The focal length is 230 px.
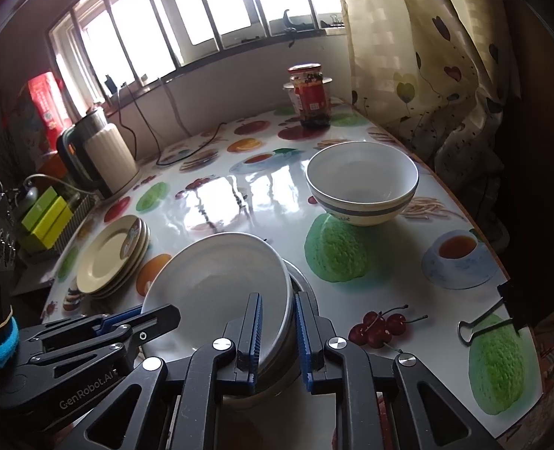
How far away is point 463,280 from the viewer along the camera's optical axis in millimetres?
154

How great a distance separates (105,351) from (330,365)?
97mm

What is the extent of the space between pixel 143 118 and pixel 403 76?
74.5cm

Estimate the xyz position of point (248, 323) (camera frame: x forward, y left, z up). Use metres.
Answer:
(0.090, 0.012, -0.041)

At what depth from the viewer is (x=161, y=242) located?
301 mm

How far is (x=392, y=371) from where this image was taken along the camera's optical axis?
0.198 ft

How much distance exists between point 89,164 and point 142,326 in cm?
51.3

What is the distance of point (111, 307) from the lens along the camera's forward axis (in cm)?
23.5

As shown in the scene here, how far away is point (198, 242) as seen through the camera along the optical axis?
16.3 centimetres

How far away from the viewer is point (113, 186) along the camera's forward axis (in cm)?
46.5

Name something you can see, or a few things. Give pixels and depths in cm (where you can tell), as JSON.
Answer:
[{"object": "metal bowl", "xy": [302, 285], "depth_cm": 15.6}, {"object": "blue-striped white bowl", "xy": [361, 182], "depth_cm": 24.0}, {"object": "electric kettle", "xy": [98, 154], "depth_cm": 40.8}, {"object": "red-lidded jar", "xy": [311, 96], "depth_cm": 39.2}, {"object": "binder clip", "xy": [511, 304]}]

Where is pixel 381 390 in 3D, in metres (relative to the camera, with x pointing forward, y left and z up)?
(0.058, -0.036, -0.056)

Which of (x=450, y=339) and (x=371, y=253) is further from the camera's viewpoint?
(x=371, y=253)

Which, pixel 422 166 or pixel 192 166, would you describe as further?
pixel 192 166

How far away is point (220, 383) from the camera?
2.35 inches

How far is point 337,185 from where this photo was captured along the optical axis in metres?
0.242

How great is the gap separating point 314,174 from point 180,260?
0.493ft

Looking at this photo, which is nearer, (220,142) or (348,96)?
(220,142)
